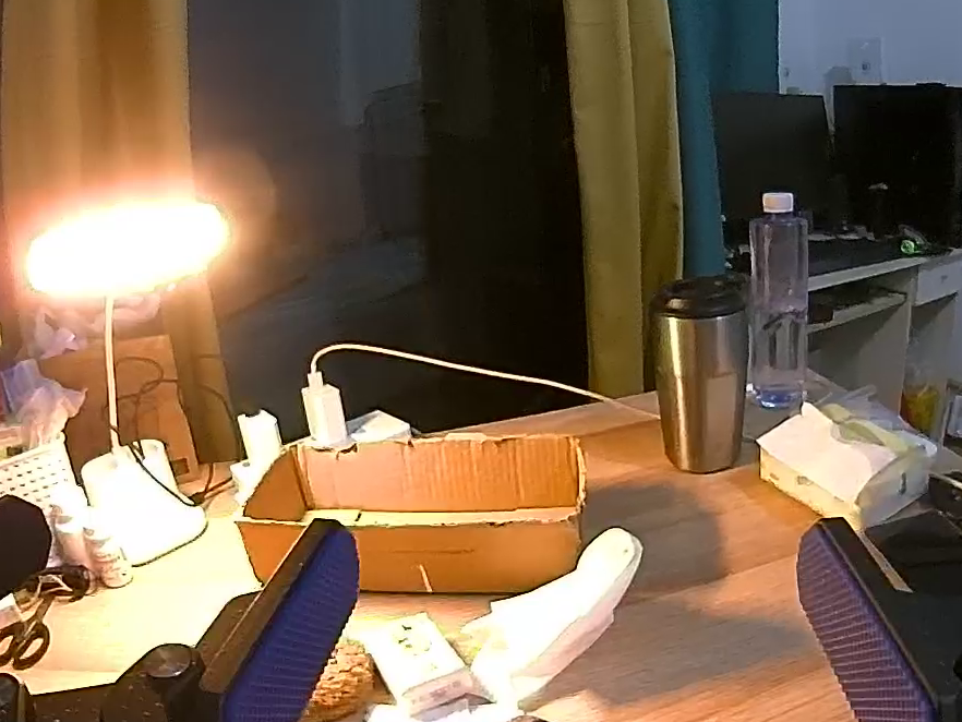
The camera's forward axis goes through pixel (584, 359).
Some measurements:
Assuming the axes x right, y down, z forward, what is the location of the steel tumbler in inches relative to the camera?
(4.0, -0.9, 21.9)

